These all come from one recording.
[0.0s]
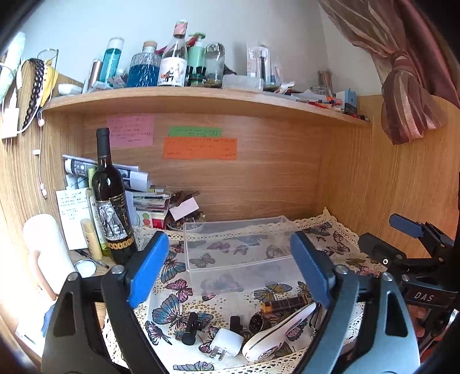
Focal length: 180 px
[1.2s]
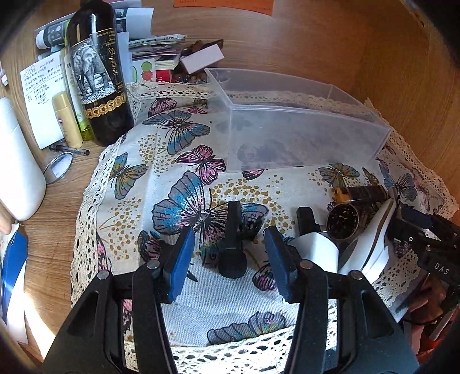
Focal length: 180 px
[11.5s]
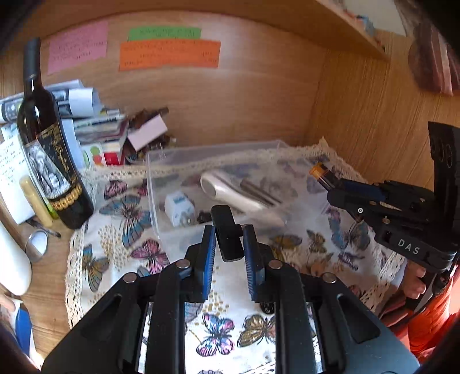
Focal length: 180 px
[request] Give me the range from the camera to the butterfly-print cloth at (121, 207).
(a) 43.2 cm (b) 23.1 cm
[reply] (b) 23.1 cm
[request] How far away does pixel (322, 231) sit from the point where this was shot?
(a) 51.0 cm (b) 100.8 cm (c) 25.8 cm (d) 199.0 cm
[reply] (c) 25.8 cm
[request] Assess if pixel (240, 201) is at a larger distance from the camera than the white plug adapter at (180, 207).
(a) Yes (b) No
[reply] (a) Yes
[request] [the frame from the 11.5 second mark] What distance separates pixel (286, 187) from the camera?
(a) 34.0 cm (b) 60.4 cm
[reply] (a) 34.0 cm
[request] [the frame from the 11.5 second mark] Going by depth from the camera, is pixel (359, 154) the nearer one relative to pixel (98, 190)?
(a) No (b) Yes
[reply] (a) No
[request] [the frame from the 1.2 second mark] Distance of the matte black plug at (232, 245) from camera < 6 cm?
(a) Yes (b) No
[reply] (b) No
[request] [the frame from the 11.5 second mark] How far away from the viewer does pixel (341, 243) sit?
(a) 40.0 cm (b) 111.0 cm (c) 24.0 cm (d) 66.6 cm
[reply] (c) 24.0 cm
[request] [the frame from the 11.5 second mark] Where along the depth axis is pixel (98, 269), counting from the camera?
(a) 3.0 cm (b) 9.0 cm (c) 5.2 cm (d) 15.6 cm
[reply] (d) 15.6 cm
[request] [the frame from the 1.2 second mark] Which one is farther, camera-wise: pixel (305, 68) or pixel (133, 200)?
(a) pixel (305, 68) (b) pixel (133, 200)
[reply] (a) pixel (305, 68)
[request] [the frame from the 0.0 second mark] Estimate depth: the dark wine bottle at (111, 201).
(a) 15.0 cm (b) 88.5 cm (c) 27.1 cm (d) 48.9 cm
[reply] (c) 27.1 cm
